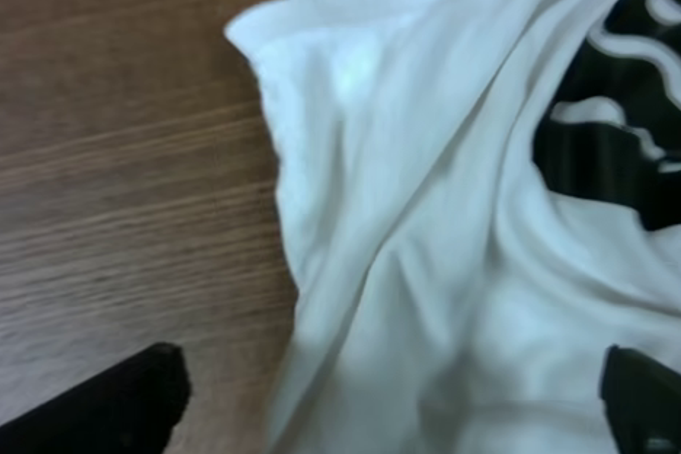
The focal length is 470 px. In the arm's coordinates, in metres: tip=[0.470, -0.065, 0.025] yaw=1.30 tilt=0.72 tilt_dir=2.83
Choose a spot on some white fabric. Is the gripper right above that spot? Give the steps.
White fabric: pixel (478, 278)
Spot straight below the gripper: (389, 359)
Offset right in the image ≈ 0.024 m
Offset up in the image ≈ 0.022 m
Image right, in the arm's axes = (cos(yaw), sin(yaw)) = (cos(1.30), sin(1.30)) = (0.267, 0.964)
Image up, in the arm's axes = (-sin(yaw), cos(yaw)) = (-0.964, 0.267)
Move = offset right × image right + offset up × image up = 0.024 × (0.267, 0.964) + 0.022 × (-0.964, 0.267) = (-0.015, 0.029) m
Target = tip + move = (0.470, -0.065) + (-0.015, 0.029) = (0.455, -0.036) m
Distance to move = √((-0.015)² + 0.029²) = 0.033 m
Lined up (within 0.02 m)? 0.033 ≥ 0.02, so no
